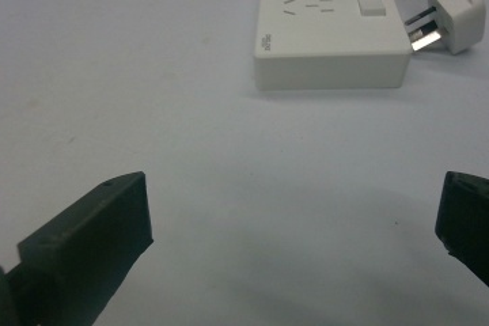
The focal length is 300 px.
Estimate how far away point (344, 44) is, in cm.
16.2
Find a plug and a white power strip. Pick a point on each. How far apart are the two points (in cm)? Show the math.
Plug: at (455, 26), depth ≈ 16.7 cm
White power strip: at (336, 44), depth ≈ 16.3 cm
Offset across the image ≈ 7.0 cm
Depth offset = 16.7 − 16.3 = 0.4 cm
Total distance = √(offset across the image² + depth offset²) = √(7.0² + 0.4²) = 7.0 cm
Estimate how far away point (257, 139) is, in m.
0.16
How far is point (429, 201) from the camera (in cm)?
13.3
